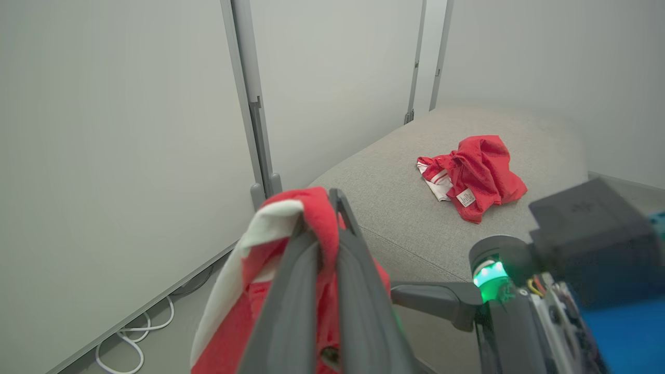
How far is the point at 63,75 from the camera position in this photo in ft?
1.283

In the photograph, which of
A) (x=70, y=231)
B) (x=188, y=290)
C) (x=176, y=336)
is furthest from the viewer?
(x=188, y=290)

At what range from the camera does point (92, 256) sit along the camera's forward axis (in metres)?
0.503

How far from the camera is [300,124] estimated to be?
87.2 cm

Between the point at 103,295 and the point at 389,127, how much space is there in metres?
1.330

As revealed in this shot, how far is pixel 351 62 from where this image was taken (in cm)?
97.6

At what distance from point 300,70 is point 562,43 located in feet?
3.409

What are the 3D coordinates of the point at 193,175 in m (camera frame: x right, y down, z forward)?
(-0.353, -0.011, 0.628)

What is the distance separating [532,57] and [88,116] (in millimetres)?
1477

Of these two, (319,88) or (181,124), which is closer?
(181,124)

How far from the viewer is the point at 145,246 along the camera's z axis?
1.916 feet

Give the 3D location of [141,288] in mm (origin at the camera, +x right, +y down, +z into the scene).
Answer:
(-475, 267, 604)

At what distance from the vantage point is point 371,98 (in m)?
1.178

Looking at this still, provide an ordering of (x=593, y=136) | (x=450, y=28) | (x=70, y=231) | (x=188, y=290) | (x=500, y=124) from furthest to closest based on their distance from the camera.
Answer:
(x=450, y=28)
(x=593, y=136)
(x=500, y=124)
(x=188, y=290)
(x=70, y=231)

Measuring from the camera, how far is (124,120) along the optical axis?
0.481 m

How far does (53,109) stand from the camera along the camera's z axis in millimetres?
394

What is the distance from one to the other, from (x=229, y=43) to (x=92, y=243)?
53.2 centimetres

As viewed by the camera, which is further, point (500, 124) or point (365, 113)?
point (365, 113)

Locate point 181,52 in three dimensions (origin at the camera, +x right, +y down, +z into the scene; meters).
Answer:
(-0.324, -0.274, 0.525)

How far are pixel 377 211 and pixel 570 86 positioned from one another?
43.39 inches

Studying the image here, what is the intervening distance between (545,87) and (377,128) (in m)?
0.738

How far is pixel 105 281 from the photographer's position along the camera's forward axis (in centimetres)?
53.4
